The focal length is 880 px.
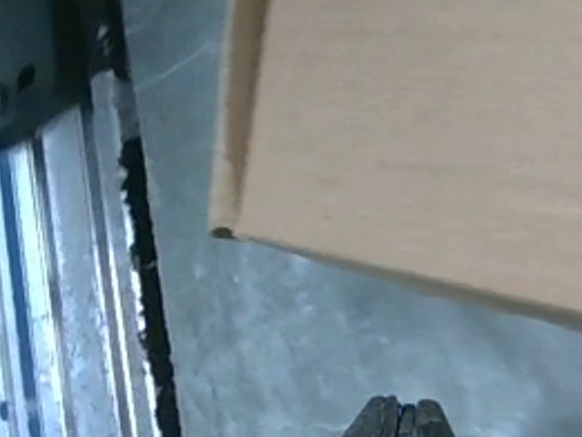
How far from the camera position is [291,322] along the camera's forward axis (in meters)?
0.208

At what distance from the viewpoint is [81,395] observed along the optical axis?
269 millimetres

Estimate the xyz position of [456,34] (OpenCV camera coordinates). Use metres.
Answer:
(0.024, -0.027, 0.129)

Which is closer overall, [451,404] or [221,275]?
[451,404]

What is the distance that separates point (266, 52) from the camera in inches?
6.08

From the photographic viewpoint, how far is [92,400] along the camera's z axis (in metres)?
0.265

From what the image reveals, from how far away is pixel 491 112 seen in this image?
0.122 metres

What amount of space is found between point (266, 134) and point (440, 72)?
0.032m

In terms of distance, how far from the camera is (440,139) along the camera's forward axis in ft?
0.419

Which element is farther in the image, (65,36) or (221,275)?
(65,36)

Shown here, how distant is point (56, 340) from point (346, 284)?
12.2cm

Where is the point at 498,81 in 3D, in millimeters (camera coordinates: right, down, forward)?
(29, -19, 122)

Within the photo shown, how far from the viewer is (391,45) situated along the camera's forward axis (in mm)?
137

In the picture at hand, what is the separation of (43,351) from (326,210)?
17.8 centimetres

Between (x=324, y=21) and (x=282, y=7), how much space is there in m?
0.011

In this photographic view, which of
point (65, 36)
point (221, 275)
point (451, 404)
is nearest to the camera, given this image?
point (451, 404)

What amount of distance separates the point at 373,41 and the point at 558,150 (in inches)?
1.53

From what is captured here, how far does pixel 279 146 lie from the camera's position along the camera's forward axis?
144 mm

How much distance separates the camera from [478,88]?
124 millimetres

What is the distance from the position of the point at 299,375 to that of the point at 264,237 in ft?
0.238

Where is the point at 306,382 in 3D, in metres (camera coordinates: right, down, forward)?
(0.004, 0.038, 0.202)

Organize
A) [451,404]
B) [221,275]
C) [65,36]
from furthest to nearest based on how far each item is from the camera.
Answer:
[65,36] → [221,275] → [451,404]
